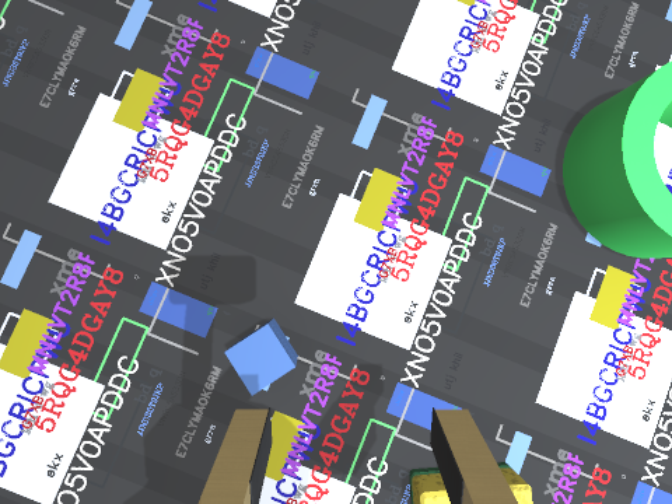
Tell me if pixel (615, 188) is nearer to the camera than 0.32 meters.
yep
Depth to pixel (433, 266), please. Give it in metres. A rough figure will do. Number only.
0.24
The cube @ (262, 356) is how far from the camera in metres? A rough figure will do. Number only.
0.20
